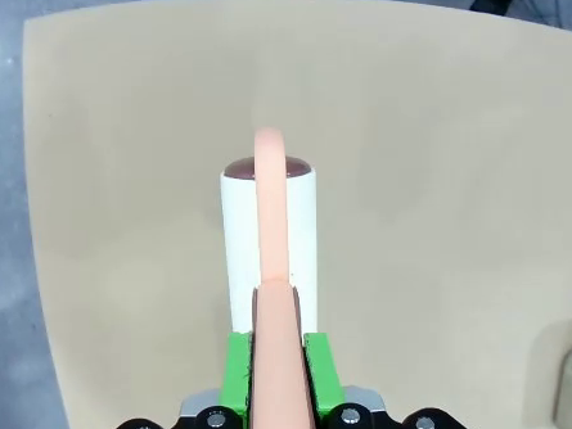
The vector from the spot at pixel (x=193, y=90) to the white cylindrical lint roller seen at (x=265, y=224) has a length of 8.7 inches.
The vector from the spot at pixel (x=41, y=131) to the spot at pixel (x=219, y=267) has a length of 7.1 inches.
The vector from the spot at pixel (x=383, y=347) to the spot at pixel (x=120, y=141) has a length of 11.2 inches.
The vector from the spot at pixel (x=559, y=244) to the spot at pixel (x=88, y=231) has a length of 18.1 inches.
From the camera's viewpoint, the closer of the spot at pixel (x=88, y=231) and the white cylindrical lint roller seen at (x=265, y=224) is the white cylindrical lint roller seen at (x=265, y=224).
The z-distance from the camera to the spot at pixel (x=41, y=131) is 12.9 inches.
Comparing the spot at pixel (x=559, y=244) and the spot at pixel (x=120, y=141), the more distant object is the spot at pixel (x=559, y=244).
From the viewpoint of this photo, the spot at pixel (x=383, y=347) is 15.8 inches away.
